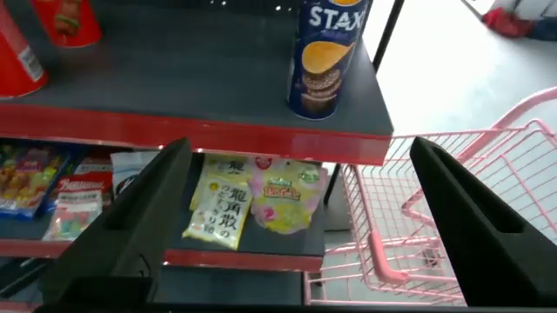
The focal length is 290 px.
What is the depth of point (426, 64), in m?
2.335
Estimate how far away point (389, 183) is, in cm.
138.5
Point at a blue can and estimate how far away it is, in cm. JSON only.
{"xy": [332, 18], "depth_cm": 25.1}
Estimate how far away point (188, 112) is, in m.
0.340
